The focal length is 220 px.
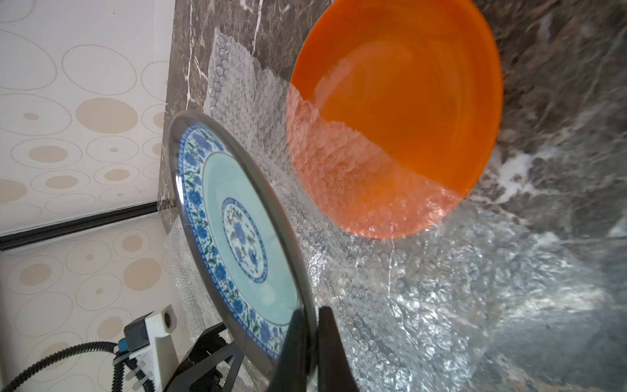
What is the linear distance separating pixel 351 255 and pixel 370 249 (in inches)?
0.92

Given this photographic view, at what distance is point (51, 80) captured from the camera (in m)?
0.393

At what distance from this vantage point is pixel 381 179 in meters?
0.157

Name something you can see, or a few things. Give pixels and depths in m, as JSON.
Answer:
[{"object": "orange plate", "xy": [408, 84], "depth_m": 0.135}]

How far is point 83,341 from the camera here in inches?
24.81

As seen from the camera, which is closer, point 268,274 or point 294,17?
point 268,274

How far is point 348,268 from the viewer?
211mm

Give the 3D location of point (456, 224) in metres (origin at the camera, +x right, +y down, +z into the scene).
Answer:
(0.091, 0.018, 0.139)

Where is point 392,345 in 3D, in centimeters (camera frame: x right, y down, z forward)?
(7.1, 12.5, 19.5)

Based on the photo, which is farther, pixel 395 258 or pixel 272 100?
pixel 272 100

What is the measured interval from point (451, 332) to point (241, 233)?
160 mm

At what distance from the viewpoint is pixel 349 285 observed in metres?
0.215

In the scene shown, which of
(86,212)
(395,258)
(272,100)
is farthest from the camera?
(86,212)

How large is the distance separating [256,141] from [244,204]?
163 millimetres

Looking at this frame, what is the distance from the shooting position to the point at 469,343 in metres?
0.149

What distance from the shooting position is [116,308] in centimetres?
69.7

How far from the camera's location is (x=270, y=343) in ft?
0.437

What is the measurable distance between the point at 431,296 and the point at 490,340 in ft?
0.124
